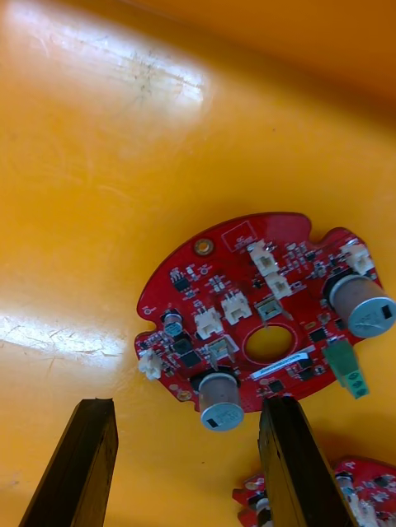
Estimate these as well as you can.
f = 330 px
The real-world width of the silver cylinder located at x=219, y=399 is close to 15 mm.
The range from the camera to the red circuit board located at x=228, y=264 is 108 mm.
